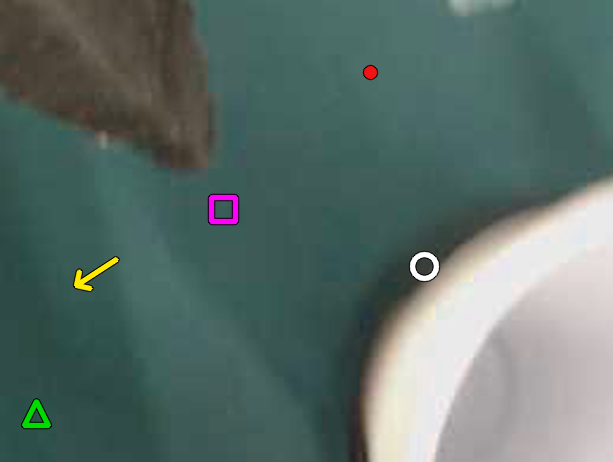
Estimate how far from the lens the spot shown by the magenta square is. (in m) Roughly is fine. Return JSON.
{"estimate_m": 0.29}
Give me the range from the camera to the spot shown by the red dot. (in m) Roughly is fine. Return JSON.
{"estimate_m": 0.29}
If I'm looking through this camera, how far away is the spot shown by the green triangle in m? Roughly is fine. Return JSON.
{"estimate_m": 0.30}
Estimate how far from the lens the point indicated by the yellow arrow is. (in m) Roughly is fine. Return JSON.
{"estimate_m": 0.29}
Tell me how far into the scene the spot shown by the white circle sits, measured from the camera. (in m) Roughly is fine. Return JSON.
{"estimate_m": 0.29}
